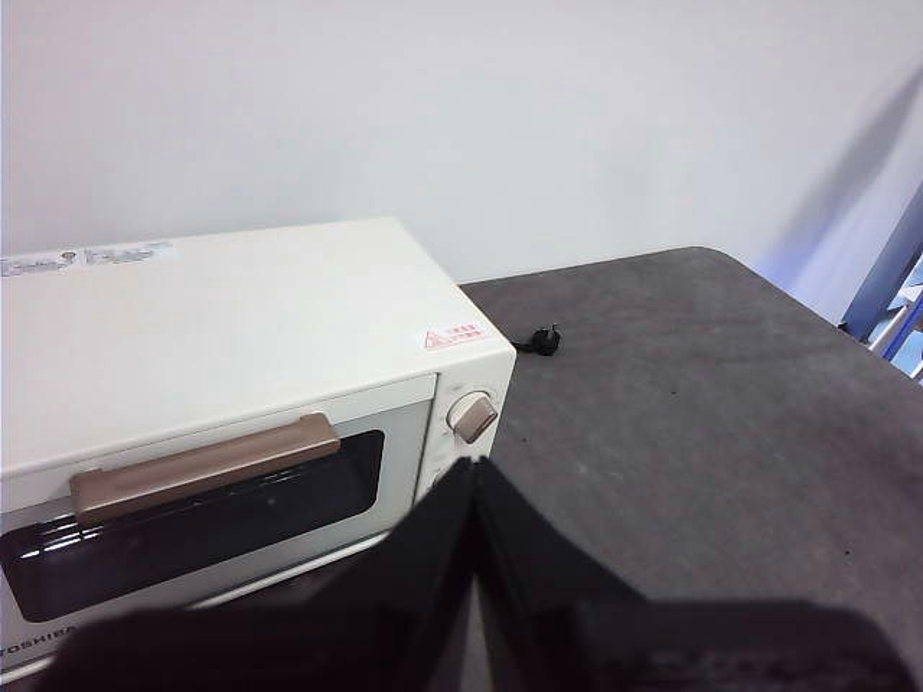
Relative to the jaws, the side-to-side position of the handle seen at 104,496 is 18.4 cm to the left.
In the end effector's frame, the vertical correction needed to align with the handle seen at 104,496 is 11.3 cm down.
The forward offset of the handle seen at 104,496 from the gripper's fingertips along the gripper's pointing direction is 17.5 cm.
